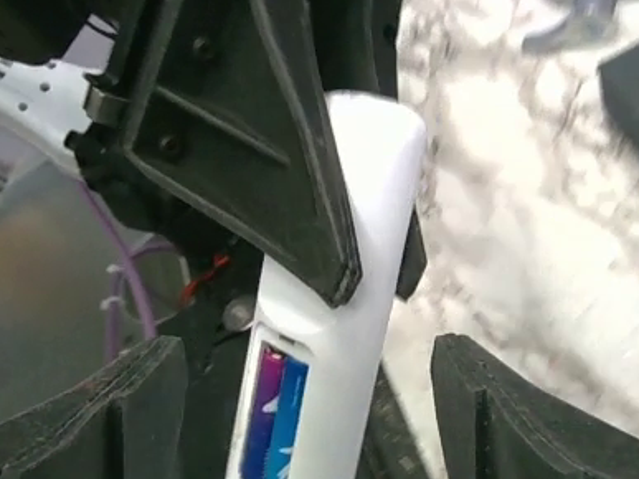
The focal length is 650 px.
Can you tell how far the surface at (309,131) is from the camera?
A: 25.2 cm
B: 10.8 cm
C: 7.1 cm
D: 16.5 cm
D: 16.5 cm
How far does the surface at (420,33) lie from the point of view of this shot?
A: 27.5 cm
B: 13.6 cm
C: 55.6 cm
C: 55.6 cm
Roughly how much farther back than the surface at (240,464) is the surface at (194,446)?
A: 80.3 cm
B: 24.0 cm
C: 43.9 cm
B: 24.0 cm
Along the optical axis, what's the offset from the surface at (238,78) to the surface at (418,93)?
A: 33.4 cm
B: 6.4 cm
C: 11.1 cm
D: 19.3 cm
A: 33.4 cm
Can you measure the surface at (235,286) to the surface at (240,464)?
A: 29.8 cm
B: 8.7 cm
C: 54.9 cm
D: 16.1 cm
A: 29.8 cm
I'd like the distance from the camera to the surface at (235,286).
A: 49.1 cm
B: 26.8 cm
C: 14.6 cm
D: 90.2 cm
A: 49.1 cm
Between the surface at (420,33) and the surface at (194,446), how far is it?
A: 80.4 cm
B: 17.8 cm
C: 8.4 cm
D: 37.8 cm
D: 37.8 cm
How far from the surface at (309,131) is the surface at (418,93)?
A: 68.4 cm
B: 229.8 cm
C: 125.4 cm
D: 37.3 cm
D: 37.3 cm
